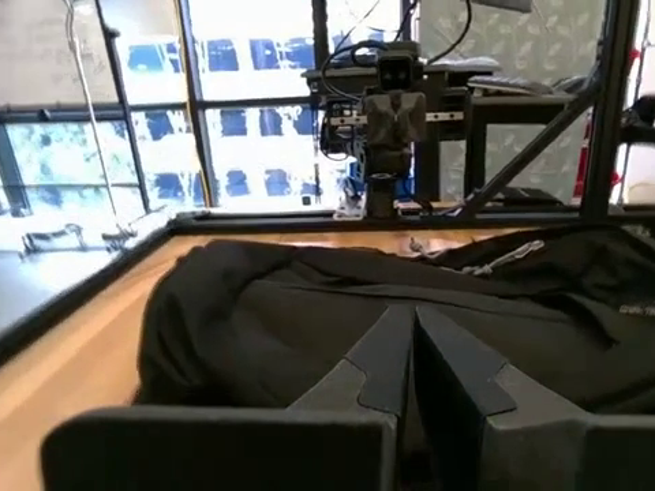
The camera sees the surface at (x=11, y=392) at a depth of 15.3 inches.
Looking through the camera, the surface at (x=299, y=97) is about 104.0 inches away.
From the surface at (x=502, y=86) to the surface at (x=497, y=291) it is 27.9 inches.
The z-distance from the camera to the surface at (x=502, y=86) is 36.8 inches.
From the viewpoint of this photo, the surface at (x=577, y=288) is 14.8 inches away.
